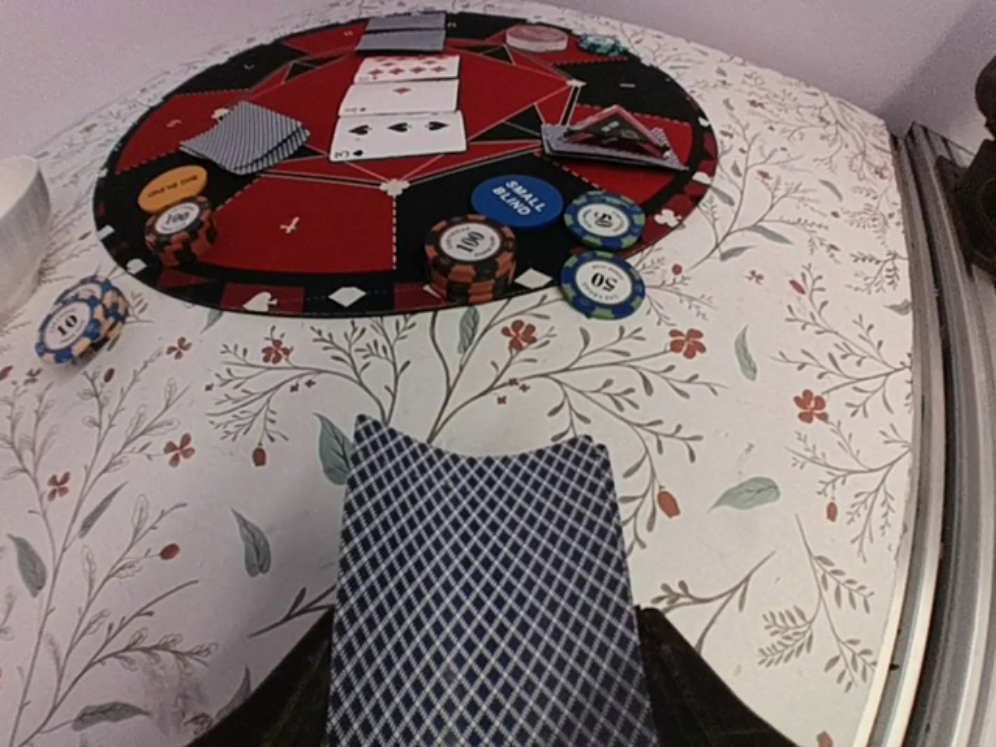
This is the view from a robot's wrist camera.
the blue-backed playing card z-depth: 9.4 centimetres
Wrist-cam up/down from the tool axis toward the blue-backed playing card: up
